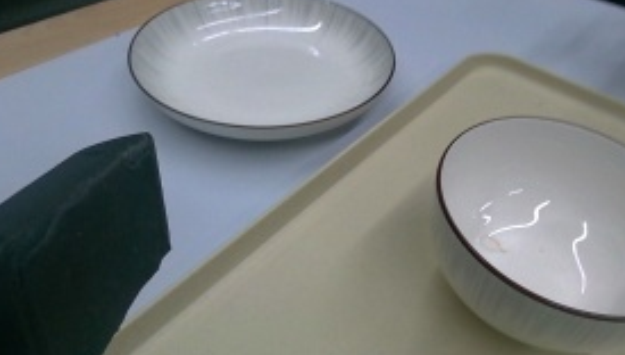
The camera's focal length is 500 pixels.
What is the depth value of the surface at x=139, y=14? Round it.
around 49 cm
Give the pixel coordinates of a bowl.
x=553, y=235
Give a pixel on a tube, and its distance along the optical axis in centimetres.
I don't see a tube.
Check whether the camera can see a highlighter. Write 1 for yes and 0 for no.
0
